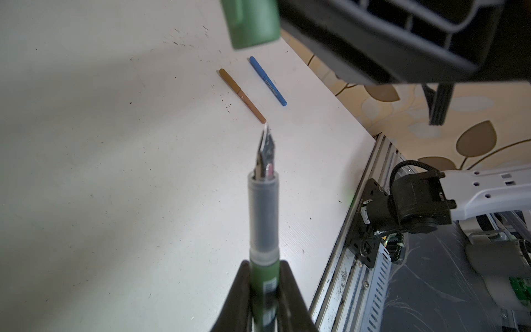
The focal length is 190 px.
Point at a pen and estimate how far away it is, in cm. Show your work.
Location: (224, 74)
Endpoints: (219, 69), (265, 122)
Size in pixels = sqrt((265 - 219)**2 + (122 - 69)**2) = 70 px
True size ~ 14.3 cm
Distance from the camera = focal length * true size / size in pixels = 190 * 14.3 / 70 = 38.8 cm
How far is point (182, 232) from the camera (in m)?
0.25
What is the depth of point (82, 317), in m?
0.18
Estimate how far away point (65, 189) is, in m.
0.22
